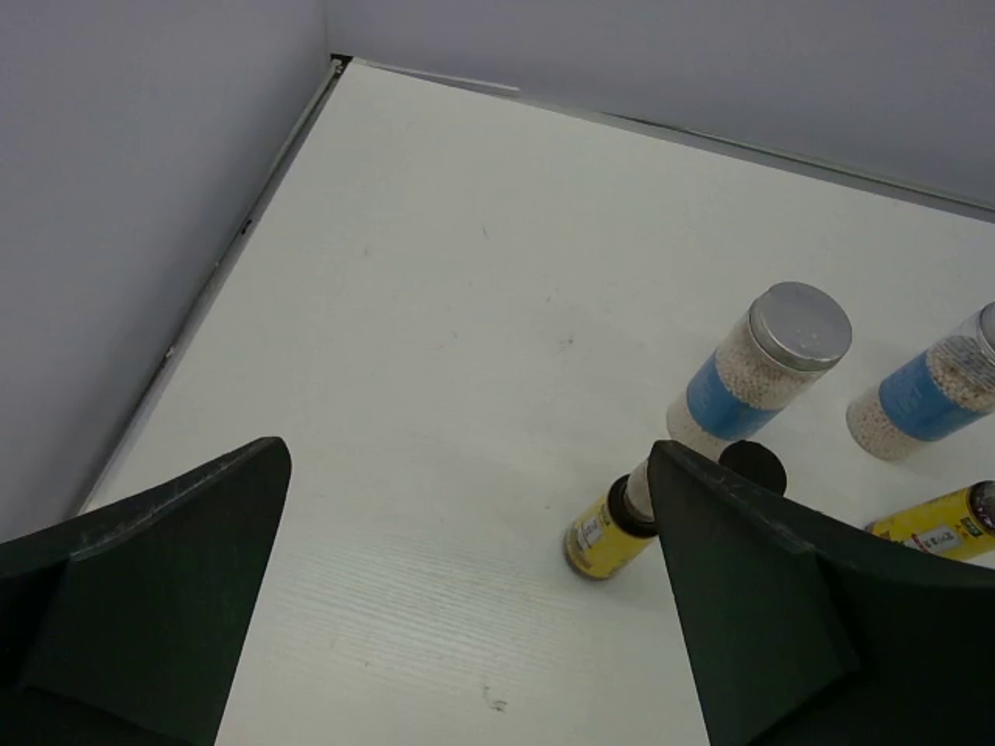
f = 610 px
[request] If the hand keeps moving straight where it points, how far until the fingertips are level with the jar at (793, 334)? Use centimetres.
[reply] Measured along the approach axis, the fingertips are short of the jar at (793, 334) by 15.6 centimetres.
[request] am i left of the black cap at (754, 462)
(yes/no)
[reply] Yes.
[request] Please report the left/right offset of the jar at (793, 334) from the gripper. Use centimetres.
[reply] For the fingers to line up with the jar at (793, 334), the hand should shift 17.5 centimetres right.
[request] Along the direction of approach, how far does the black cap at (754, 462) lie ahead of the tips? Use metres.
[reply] The axial distance from the jaws to the black cap at (754, 462) is 0.106 metres.
